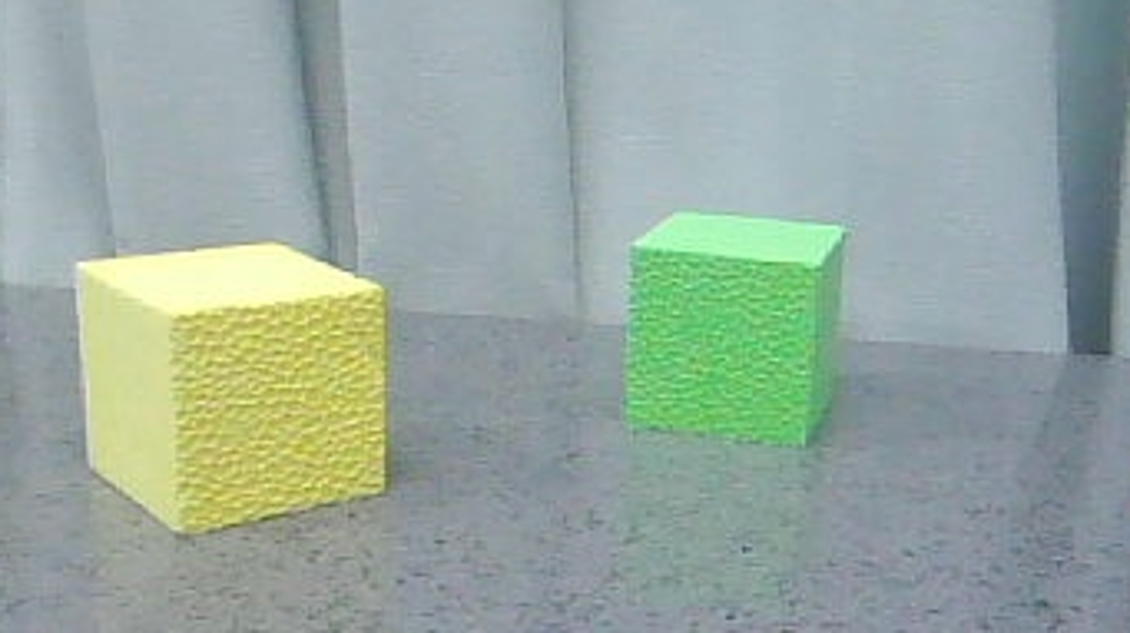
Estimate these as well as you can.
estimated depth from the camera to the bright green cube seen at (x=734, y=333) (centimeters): 50.8
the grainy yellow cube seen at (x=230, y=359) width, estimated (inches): 3.2
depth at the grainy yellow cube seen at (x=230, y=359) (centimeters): 41.5
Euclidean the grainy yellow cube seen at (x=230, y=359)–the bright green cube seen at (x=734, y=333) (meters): 0.161
